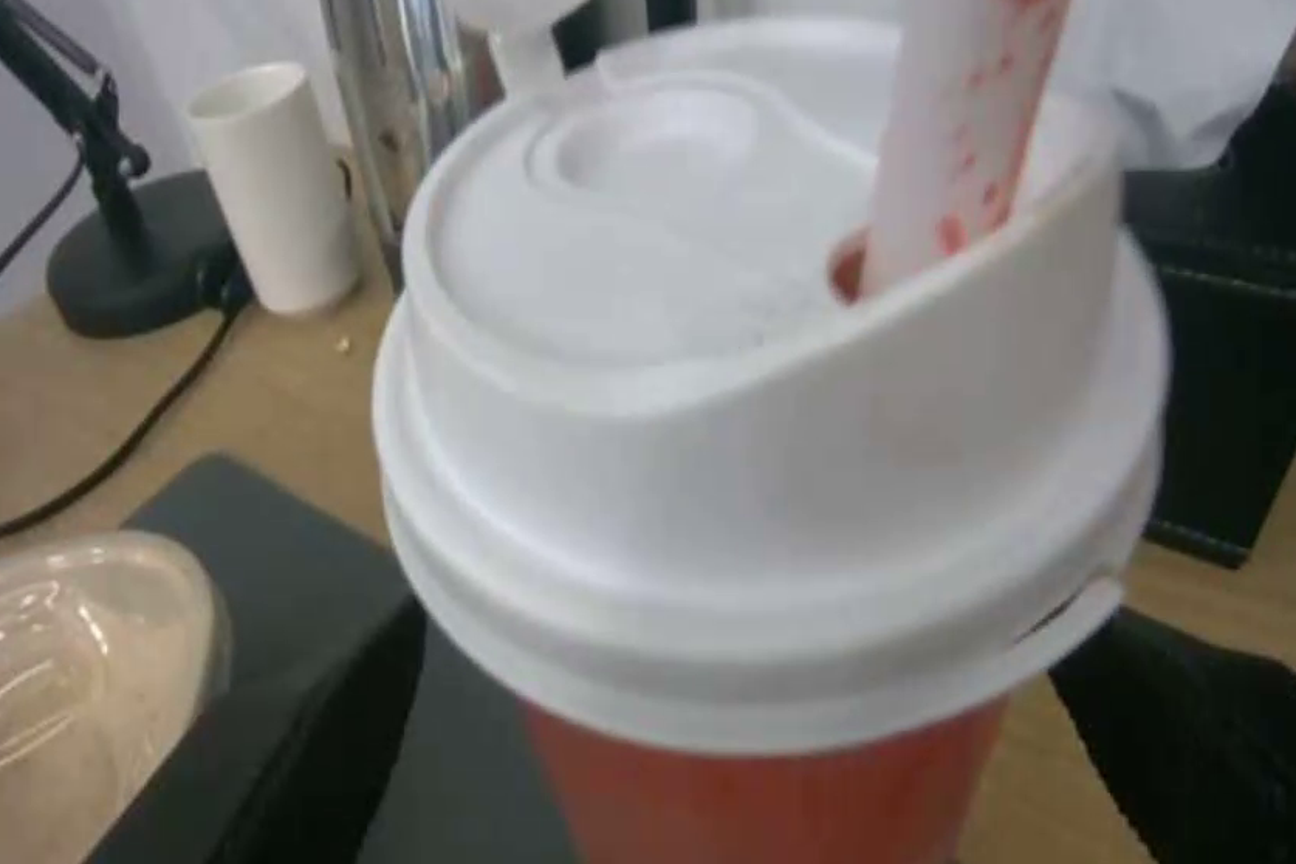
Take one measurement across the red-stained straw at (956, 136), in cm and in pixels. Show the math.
Actual size ≈ 1.0 cm
Edge pixels: (887, 123), (1027, 150)
Size in the image = sqrt((1027 - 887)^2 + (150 - 123)^2) = 143 px
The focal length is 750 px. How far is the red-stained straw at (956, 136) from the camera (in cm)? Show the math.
Distance = focal length * actual size / size in the image = 750 * 1.0 / 143 = 5.2 cm
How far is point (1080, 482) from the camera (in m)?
0.064
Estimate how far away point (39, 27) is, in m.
0.473
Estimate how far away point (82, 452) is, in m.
0.417
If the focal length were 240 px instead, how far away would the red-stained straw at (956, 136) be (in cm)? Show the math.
Distance = focal length * actual size / size in the image = 240 * 1.0 / 143 = 1.7 cm
